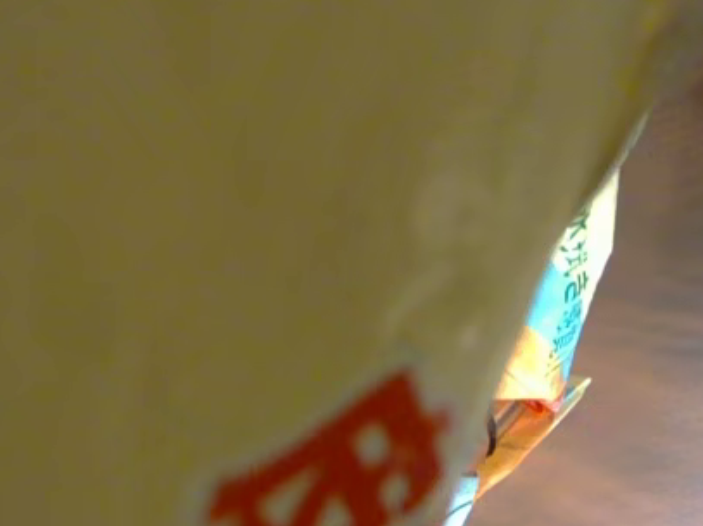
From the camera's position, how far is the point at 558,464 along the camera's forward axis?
0.21 m

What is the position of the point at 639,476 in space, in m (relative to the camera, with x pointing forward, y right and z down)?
(0.200, 0.100, 0.074)

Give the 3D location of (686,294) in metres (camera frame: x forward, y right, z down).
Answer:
(0.172, 0.100, 0.009)

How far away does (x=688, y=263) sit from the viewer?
0.17m

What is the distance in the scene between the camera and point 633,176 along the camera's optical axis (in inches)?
6.61

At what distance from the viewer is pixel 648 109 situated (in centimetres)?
16.0

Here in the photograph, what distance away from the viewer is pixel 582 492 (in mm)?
214

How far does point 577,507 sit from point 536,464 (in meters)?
0.02

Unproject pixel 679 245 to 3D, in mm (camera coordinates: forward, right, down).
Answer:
(168, 96, -5)

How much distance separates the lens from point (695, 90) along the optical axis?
6.02 inches

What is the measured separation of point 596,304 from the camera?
186mm

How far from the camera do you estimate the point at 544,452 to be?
21.6cm

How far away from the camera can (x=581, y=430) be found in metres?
0.20
